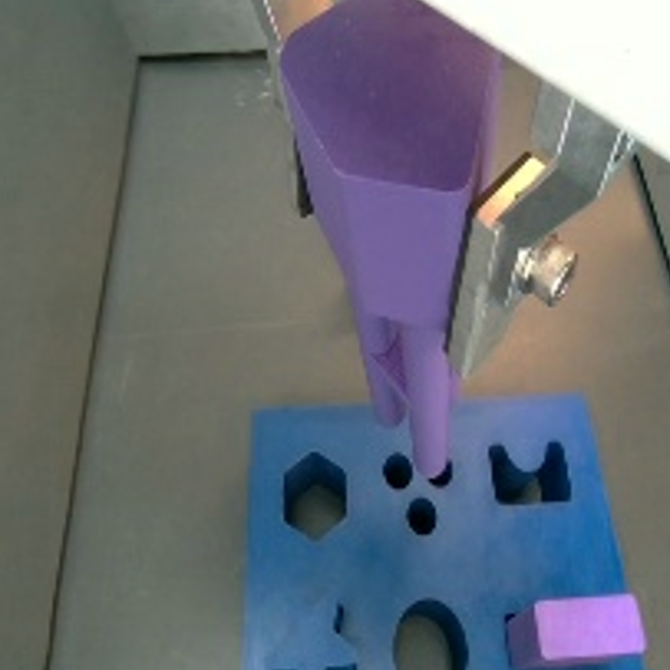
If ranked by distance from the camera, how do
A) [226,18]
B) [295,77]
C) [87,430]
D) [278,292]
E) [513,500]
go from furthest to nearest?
[226,18], [278,292], [87,430], [513,500], [295,77]

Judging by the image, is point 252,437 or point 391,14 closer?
point 391,14

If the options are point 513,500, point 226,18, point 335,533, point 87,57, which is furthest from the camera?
point 226,18

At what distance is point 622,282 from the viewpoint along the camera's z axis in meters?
0.446

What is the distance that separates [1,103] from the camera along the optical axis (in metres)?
0.415

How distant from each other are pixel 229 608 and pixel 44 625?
0.117 m

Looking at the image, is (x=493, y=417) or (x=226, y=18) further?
(x=226, y=18)

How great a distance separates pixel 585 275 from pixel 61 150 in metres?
0.458

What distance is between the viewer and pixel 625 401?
40.2cm

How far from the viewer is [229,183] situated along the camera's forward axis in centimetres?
49.3

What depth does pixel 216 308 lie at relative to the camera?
43.8cm

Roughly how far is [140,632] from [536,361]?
0.331m

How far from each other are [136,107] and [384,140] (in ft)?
1.567

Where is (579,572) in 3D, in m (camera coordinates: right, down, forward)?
(0.149, 0.109, 0.303)

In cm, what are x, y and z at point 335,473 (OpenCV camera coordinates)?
(0.0, 7.0, 34.5)

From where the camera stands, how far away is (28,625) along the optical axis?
1.073ft

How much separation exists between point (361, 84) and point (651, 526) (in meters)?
0.356

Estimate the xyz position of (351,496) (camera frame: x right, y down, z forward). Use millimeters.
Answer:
(11, 77, 324)

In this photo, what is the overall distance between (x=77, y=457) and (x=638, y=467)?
1.389 feet

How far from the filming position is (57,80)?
1.511 feet

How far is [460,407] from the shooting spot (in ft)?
1.136

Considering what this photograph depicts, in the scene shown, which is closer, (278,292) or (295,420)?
(295,420)

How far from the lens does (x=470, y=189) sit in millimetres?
121
